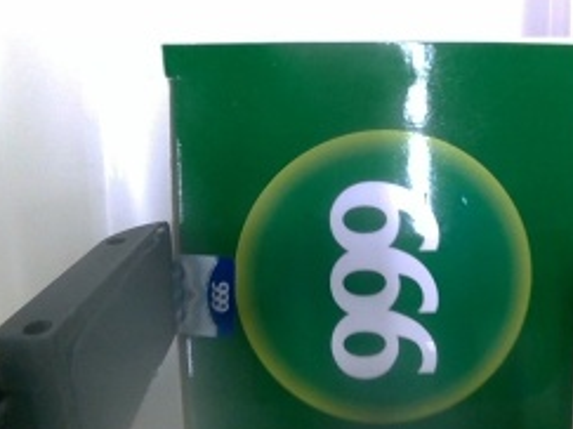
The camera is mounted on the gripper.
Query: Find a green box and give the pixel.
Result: (x=373, y=262)
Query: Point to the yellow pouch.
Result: can't see any yellow pouch
